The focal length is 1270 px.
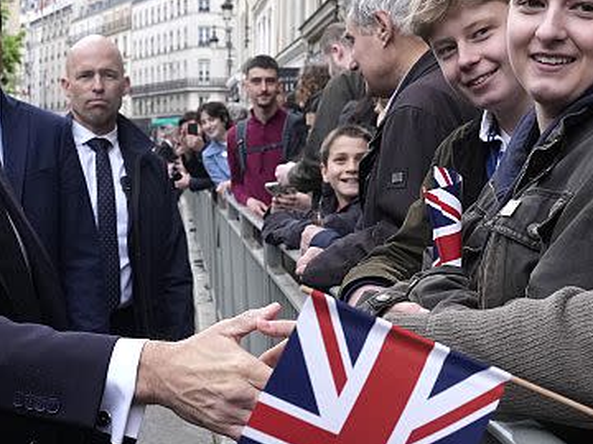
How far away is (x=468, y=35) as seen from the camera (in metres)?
3.54

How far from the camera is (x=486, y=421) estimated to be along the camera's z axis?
68.6 inches

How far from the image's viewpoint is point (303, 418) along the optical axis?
1818mm

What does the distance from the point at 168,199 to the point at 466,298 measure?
3.15m

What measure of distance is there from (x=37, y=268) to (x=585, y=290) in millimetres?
1341

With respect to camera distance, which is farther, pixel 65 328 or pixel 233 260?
pixel 233 260

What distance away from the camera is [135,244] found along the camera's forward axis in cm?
528

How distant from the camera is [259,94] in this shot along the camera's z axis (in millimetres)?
9609

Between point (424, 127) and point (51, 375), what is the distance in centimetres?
186

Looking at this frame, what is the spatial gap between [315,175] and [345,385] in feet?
17.5

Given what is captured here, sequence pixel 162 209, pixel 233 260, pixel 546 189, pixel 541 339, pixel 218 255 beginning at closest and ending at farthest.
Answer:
pixel 541 339
pixel 546 189
pixel 162 209
pixel 233 260
pixel 218 255

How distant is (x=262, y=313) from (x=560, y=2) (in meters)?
0.96

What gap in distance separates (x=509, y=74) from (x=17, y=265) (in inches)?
56.2

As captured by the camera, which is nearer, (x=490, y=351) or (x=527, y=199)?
(x=490, y=351)

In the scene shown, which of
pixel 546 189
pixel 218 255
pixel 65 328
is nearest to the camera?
pixel 546 189

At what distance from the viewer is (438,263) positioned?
2925 mm

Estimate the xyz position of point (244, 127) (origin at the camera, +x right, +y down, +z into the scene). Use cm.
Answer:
(-41, -76, 1027)

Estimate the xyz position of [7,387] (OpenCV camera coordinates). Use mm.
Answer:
(-503, 289, 2295)

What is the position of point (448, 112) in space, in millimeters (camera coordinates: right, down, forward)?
(473, -341, 3938)

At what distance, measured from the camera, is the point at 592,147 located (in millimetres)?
2270

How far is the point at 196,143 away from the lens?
19.6 m

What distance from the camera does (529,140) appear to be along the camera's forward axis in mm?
2843

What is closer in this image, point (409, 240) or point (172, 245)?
point (409, 240)
